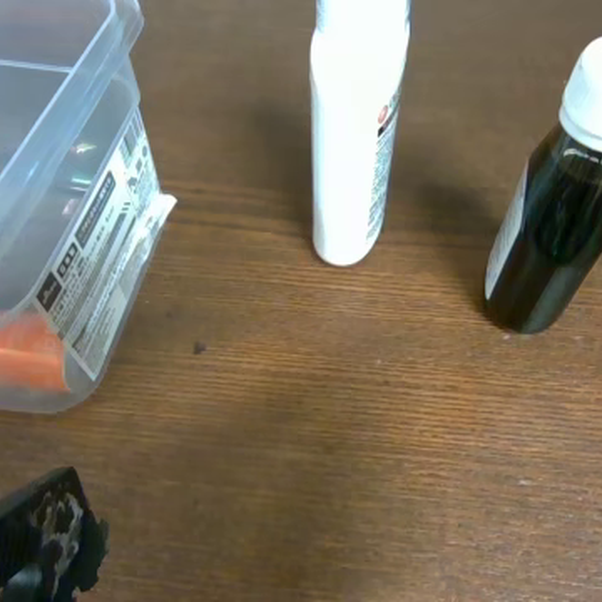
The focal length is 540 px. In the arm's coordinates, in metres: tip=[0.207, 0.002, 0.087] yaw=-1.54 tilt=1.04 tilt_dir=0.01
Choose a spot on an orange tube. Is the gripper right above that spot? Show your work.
Orange tube: pixel (14, 357)
Where the gripper would land: (334, 581)
Gap right in the image ~ -0.112 m
Gap up in the image ~ 0.063 m
Image right, in the arm's axes = (cos(yaw), sin(yaw)) = (cos(-1.54), sin(-1.54)) = (0.031, -1.000)
Image up, in the arm's axes = (-sin(yaw), cos(yaw)) = (1.000, 0.031)
Move = gap right * image right + gap up * image up = -0.112 * (0.031, -1.000) + 0.063 * (1.000, 0.031) = (0.060, 0.114) m
New position = tip + move = (0.207, 0.002) + (0.060, 0.114) = (0.267, 0.116) m
Distance to move = sqrt(0.060**2 + 0.114**2) = 0.129 m
Lined up (within 0.02 m)? 0.129 >= 0.02, so no
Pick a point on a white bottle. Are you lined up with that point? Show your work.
White bottle: pixel (348, 64)
Where the gripper would land: (334, 581)
Gap right in the image ~ -0.001 m
Gap up in the image ~ 0.131 m
Image right, in the arm's axes = (cos(yaw), sin(yaw)) = (cos(-1.54), sin(-1.54)) = (0.031, -1.000)
Image up, in the arm's axes = (-sin(yaw), cos(yaw)) = (1.000, 0.031)
Move = gap right * image right + gap up * image up = -0.001 * (0.031, -1.000) + 0.131 * (1.000, 0.031) = (0.131, 0.005) m
New position = tip + move = (0.207, 0.002) + (0.131, 0.005) = (0.338, 0.007) m
Distance to move = sqrt(0.131**2 + 0.005**2) = 0.131 m
Lined up (within 0.02 m)? 0.131 >= 0.02, so no
